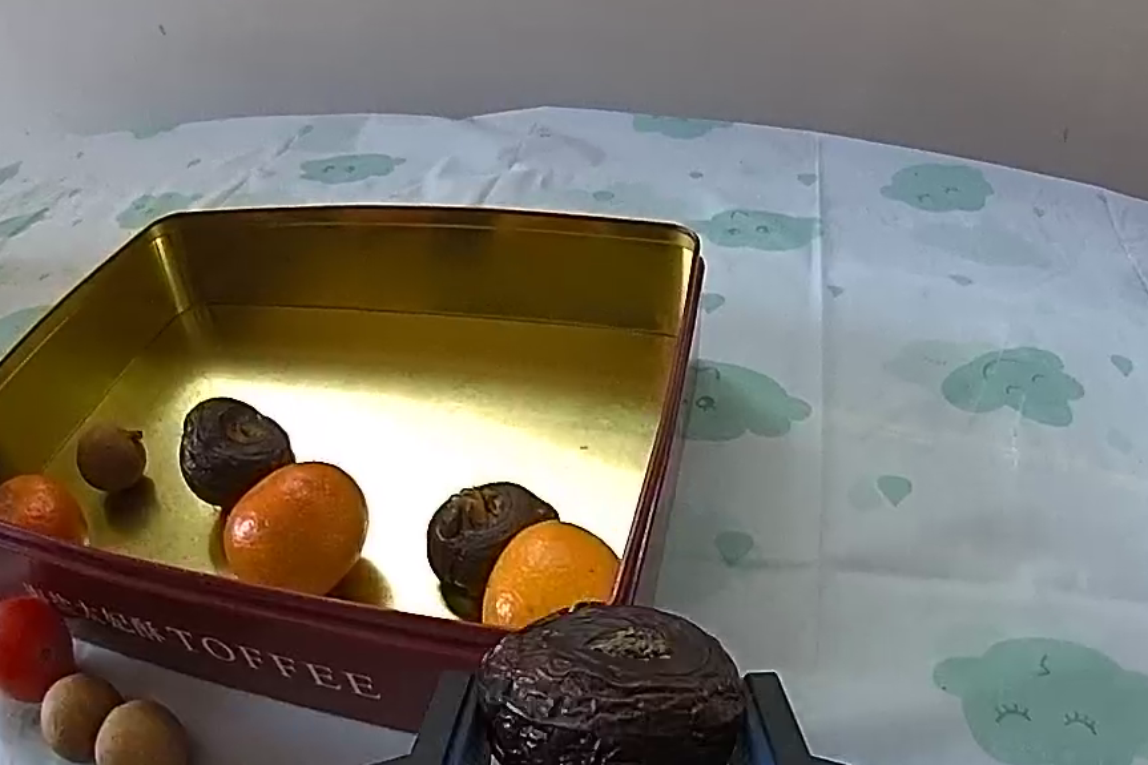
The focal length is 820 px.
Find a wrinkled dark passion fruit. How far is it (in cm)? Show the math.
Position in the image: (609, 705)
Edge pixels: (485, 727), (743, 683)
Size in pixels = √((743 - 485)² + (727 - 683)²) = 262 px
Physical size ≈ 3.5 cm
Distance from the camera = focal length × physical size / size in pixels = 820 × 3.5 / 262 = 11.0 cm
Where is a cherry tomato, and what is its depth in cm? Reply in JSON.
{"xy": [28, 645], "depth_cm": 18.3}
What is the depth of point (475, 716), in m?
0.107
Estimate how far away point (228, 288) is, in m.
0.329
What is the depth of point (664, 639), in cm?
11.3
